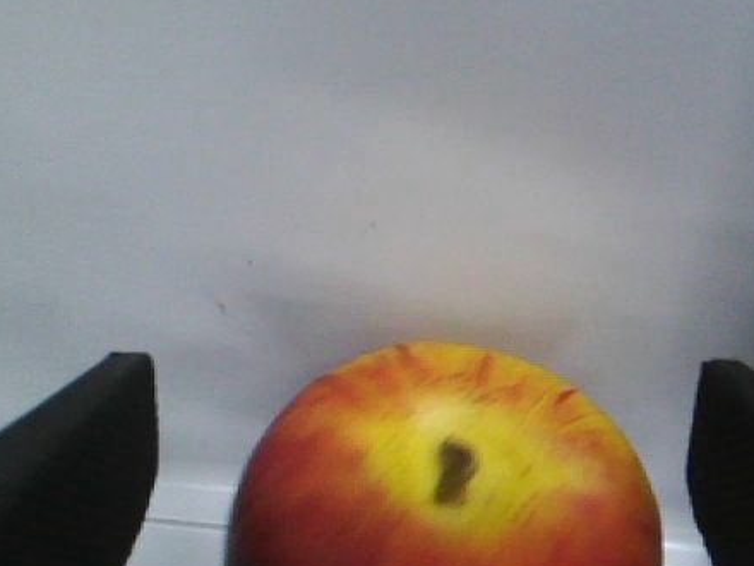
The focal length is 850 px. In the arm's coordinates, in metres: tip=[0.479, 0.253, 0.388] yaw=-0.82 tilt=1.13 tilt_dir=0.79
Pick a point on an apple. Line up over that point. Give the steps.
Apple: pixel (442, 508)
Spot straight below the gripper: (437, 462)
Gap right in the image: about 0.000 m
Gap up in the image: about -0.008 m
Image right, in the arm's axes = (cos(yaw), sin(yaw)) = (cos(-0.82), sin(-0.82)) = (0.682, -0.731)
Image up, in the arm's axes = (-sin(yaw), cos(yaw)) = (0.731, 0.682)
Move = gap right * image right + gap up * image up = 0.000 * (0.682, -0.731) + (-0.008) * (0.731, 0.682) = (-0.006, -0.005) m
Goal = tip + move = (0.479, 0.253) + (-0.006, -0.005) = (0.473, 0.248) m
Distance to move = sqrt((-0.006)^2 + (-0.005)^2) = 0.008 m
Already lined up (within 0.02 m)? 0.008 < 0.02, so yes
